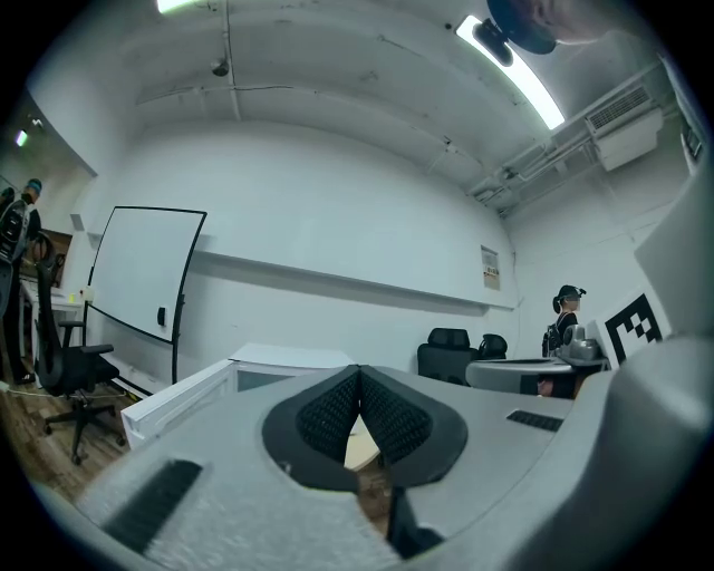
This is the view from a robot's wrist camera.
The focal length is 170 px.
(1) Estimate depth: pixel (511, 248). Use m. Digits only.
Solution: 2.10
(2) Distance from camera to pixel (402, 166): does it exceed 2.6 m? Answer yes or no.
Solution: No
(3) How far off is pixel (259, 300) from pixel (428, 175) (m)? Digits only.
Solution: 2.24
